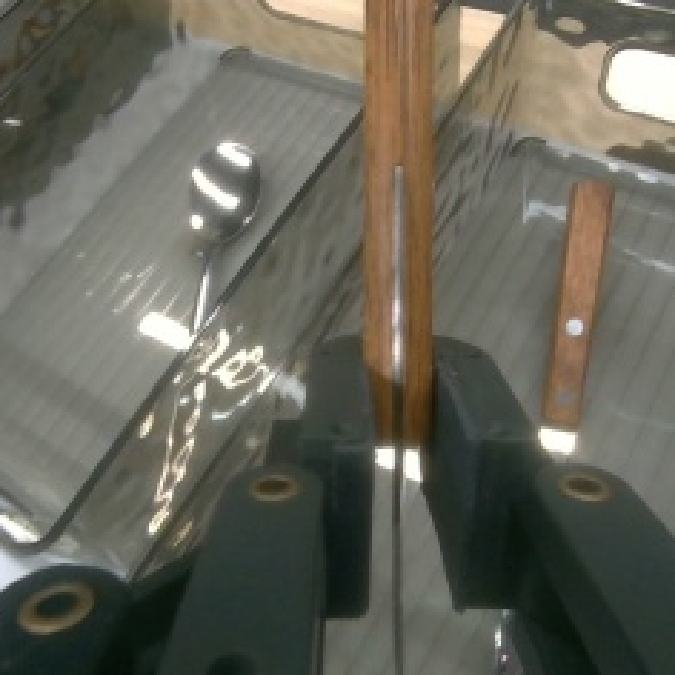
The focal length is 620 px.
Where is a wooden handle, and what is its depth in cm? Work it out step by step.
Position in the image: (590, 204)
Opposite edges: (561, 426), (594, 182)
Size in pixels = √((594 − 561)² + (426 − 182)²) = 246 px
Real size ≈ 9.6 cm
Distance = focal length × real size ÷ size in pixels = 620 × 9.6 ÷ 246 = 24.2 cm
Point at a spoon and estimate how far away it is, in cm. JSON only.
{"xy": [224, 178], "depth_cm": 28.9}
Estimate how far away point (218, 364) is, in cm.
20.5
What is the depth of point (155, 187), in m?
0.324
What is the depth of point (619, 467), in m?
0.224
